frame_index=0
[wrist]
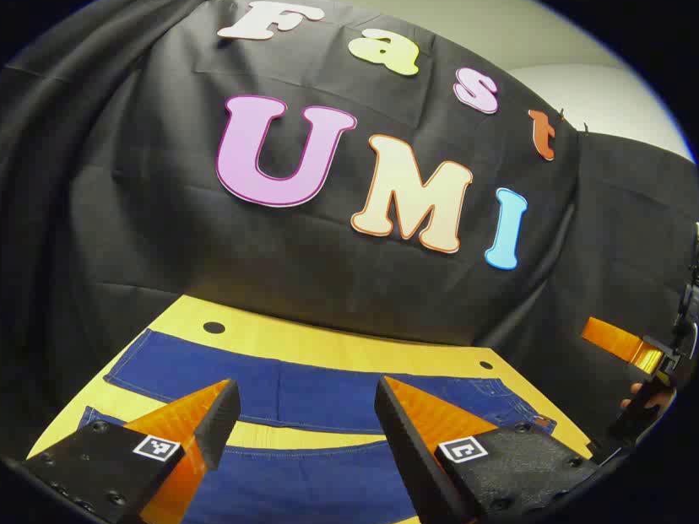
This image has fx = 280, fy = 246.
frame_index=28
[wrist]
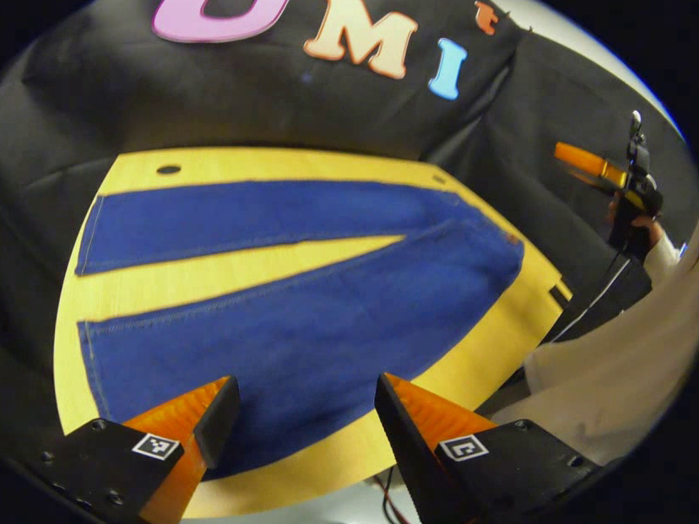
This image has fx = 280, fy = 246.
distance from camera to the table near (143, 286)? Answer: about 0.224 m
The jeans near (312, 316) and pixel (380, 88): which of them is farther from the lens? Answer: pixel (380, 88)
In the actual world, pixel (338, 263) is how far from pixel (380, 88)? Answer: about 0.624 m
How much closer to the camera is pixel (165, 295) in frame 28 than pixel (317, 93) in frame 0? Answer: 0.319 m
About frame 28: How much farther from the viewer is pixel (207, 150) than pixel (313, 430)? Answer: about 0.349 m
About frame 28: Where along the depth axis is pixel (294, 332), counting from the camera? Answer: about 0.251 m
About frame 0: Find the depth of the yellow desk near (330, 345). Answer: about 0.646 m
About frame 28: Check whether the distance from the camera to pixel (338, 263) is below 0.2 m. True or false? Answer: false
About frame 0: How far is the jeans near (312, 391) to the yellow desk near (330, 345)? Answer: about 0.211 m
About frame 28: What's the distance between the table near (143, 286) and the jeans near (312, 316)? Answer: about 0.189 m
